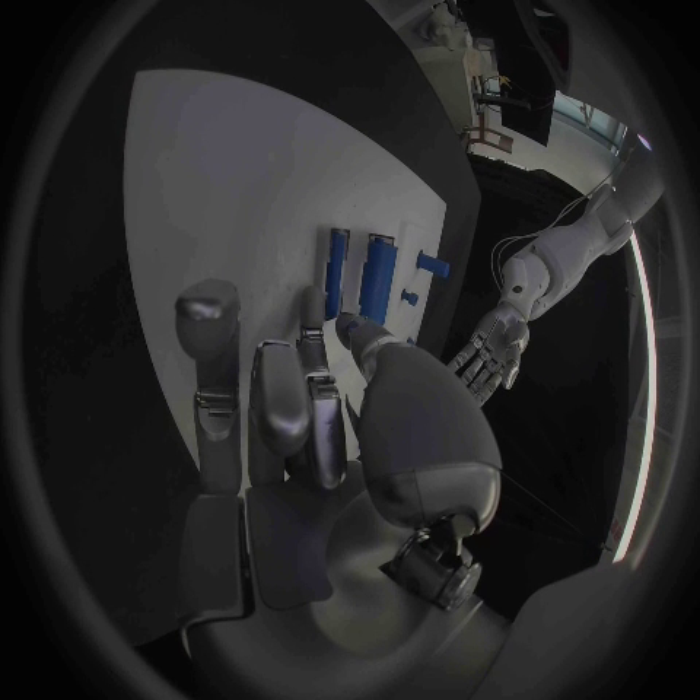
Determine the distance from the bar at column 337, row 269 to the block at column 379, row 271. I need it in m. 0.040 meters
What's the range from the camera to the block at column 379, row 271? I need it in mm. 155 millimeters
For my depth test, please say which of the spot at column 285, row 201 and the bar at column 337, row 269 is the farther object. the bar at column 337, row 269
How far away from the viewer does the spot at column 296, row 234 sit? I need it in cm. 11.9 centimeters
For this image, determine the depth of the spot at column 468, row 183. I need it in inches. 14.1 inches
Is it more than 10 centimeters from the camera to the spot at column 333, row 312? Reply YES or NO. YES
